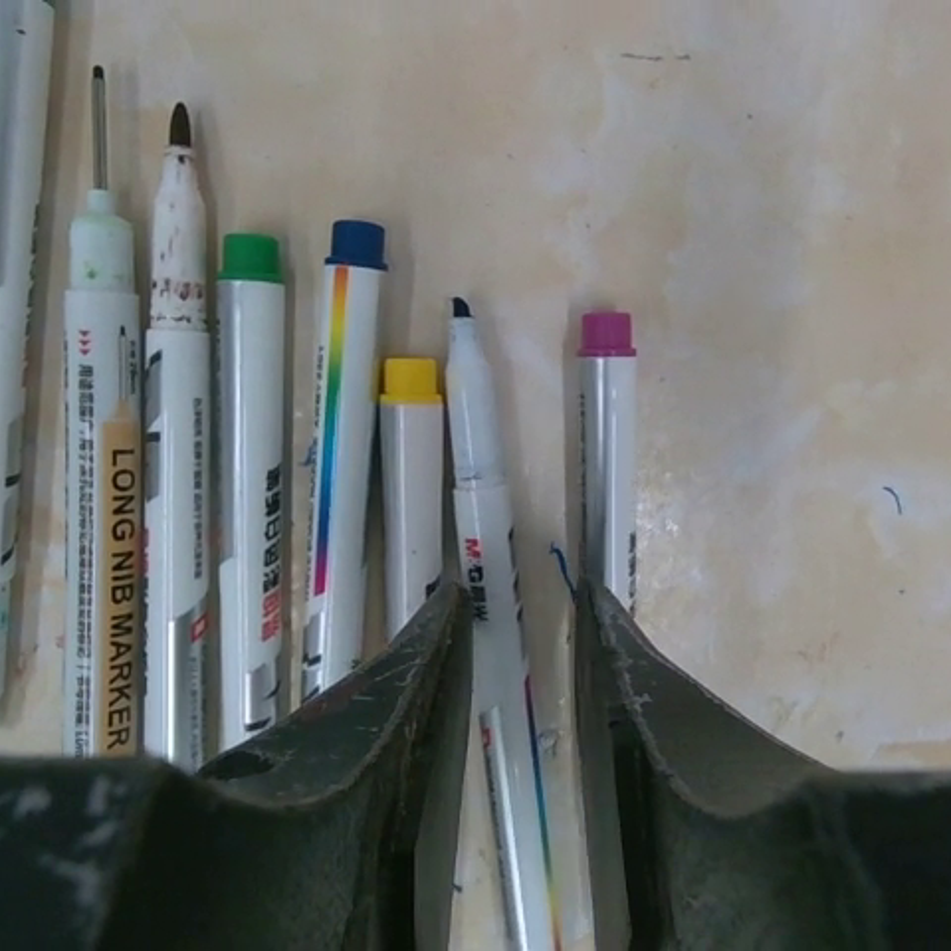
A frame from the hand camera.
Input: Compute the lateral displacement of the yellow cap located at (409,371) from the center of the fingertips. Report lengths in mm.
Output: Probably 19 millimeters to the left.
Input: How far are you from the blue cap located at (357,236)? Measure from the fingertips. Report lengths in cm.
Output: roughly 7 centimeters
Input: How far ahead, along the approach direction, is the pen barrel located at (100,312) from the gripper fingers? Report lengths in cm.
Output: 3 centimeters.
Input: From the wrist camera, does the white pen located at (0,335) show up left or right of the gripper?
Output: Should be left.
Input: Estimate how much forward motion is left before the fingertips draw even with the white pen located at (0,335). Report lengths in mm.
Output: Still 24 millimeters.
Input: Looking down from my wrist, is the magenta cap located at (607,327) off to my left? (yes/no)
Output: No.
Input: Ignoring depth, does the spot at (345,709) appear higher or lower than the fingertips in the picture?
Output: The spot at (345,709) is lower in the picture.
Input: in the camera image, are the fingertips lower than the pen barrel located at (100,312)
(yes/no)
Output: Yes.
